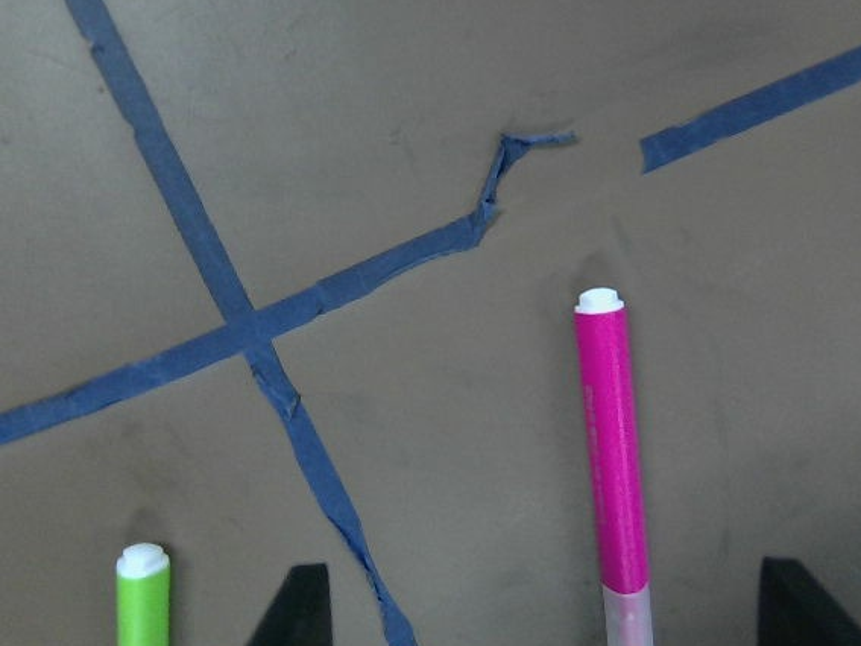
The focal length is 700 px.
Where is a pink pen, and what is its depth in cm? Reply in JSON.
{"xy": [599, 315], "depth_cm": 21.5}
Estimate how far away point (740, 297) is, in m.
0.225
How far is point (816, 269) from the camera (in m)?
0.224
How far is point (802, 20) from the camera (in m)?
0.213
